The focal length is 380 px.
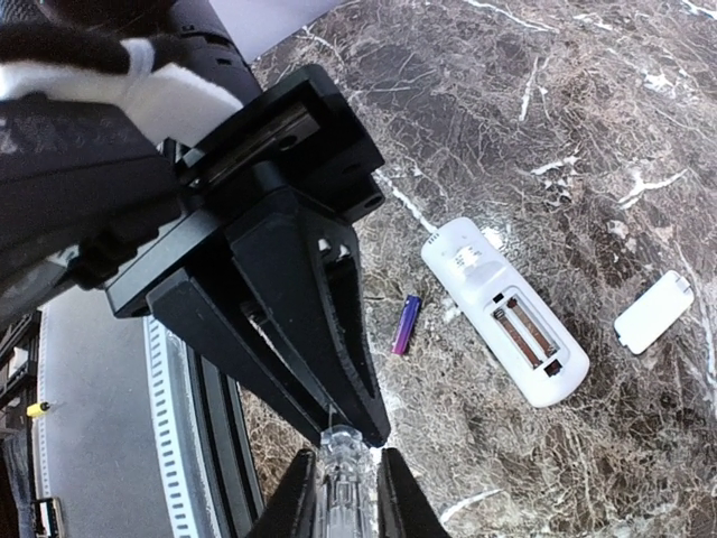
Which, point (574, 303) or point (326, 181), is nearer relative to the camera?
point (326, 181)

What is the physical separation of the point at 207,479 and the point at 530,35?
0.529 m

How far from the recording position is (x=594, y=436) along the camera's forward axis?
187 millimetres

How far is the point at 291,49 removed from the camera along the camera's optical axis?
0.484 meters

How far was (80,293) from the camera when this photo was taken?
526 millimetres

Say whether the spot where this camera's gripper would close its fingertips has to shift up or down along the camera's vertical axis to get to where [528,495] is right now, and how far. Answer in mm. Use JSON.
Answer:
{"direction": "down", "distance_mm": 88}

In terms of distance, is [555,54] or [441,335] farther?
[555,54]

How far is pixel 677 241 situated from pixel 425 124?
23.3 cm

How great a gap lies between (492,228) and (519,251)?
28 mm

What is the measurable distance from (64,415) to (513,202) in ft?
2.102

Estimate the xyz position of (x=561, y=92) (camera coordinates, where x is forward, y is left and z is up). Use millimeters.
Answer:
(275, -186, 155)

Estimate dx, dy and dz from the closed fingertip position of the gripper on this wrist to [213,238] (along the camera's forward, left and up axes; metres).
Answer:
(0.003, 0.036, 0.060)

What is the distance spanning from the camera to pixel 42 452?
455mm

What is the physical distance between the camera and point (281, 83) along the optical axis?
91mm

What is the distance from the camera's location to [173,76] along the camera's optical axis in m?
0.066

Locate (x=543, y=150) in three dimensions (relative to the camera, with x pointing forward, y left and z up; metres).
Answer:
(0.267, -0.155, 0.094)

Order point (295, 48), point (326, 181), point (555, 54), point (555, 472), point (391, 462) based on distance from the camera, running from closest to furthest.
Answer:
1. point (391, 462)
2. point (326, 181)
3. point (555, 472)
4. point (555, 54)
5. point (295, 48)

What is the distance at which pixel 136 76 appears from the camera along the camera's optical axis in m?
0.054

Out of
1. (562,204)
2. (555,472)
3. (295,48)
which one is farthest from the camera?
(295,48)

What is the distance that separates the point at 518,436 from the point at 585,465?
4.9 cm

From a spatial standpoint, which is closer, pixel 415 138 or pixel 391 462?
pixel 391 462

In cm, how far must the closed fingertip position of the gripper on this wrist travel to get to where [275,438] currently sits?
21.6

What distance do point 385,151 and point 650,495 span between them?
340 mm

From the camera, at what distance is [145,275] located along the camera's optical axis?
0.100 m

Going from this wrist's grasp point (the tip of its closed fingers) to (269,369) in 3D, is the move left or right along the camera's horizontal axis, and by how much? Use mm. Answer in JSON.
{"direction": "left", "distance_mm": 23}

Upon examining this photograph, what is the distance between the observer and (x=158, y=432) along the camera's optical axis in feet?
1.123

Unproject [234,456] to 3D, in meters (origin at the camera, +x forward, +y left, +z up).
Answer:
(0.295, 0.098, -0.161)
